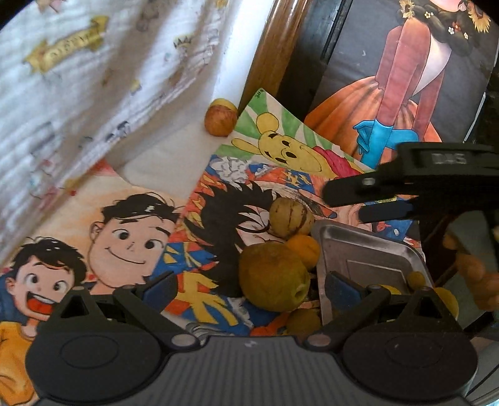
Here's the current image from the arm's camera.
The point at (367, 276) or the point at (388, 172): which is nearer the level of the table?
point at (367, 276)
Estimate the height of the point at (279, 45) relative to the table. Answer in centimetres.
20.9
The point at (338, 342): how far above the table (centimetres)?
11.2
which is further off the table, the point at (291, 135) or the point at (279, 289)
point at (279, 289)
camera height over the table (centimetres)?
16.7
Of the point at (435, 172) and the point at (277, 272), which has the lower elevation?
point at (277, 272)
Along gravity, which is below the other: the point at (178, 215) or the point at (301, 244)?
point at (178, 215)
